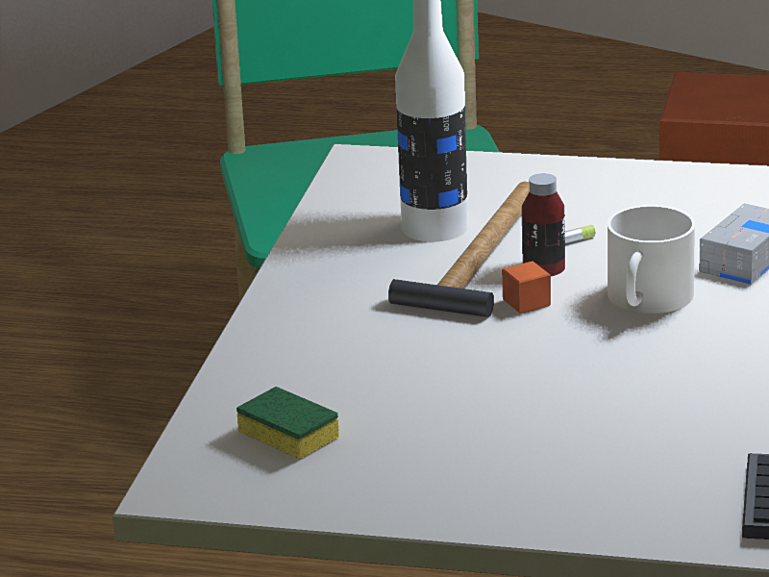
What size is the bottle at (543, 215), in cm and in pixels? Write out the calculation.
Physical size ~ 10.4 cm
Edges: (543, 173), (543, 268)
Size in the image = 268 - 173 = 95 px
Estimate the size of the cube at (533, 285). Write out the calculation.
Physical size ~ 5.2 cm
Edges: (503, 293), (550, 281)
Size in the image = sqrt((550 - 503)**2 + (293 - 281)**2) = 49 px
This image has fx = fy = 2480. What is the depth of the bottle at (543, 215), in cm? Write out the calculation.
Distance = focal length * physical size / size in the image = 2480 * 10.4 / 95 = 271.5 cm
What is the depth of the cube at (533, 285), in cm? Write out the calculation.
Distance = focal length * physical size / size in the image = 2480 * 5.2 / 49 = 263.2 cm
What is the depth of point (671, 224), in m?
2.646
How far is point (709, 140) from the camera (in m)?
4.095
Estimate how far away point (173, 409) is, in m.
4.180
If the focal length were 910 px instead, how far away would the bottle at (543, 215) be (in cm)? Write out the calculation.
Distance = focal length * physical size / size in the image = 910 * 10.4 / 95 = 99.6 cm
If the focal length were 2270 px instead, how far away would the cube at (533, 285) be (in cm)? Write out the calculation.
Distance = focal length * physical size / size in the image = 2270 * 5.2 / 49 = 240.9 cm
